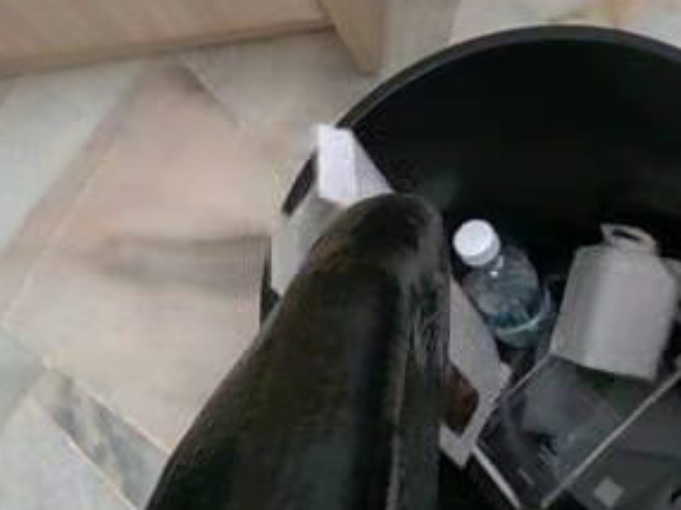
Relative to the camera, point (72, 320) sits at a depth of 93 cm.
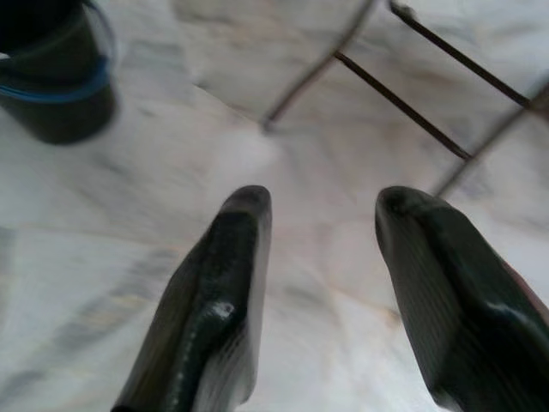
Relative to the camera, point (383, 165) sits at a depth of 87 cm.
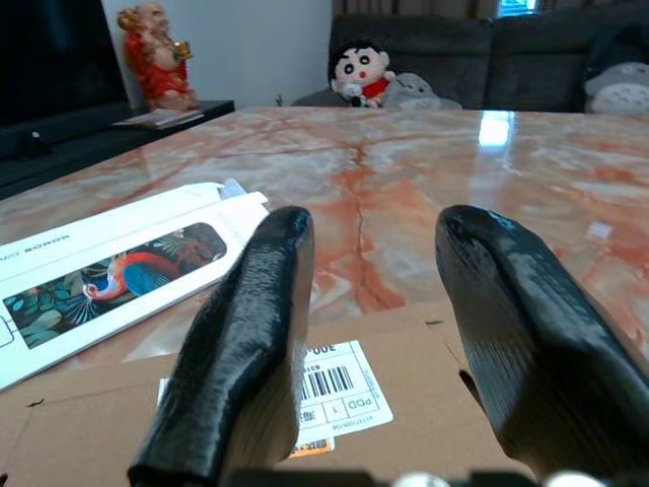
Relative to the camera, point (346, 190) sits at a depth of 45 cm.
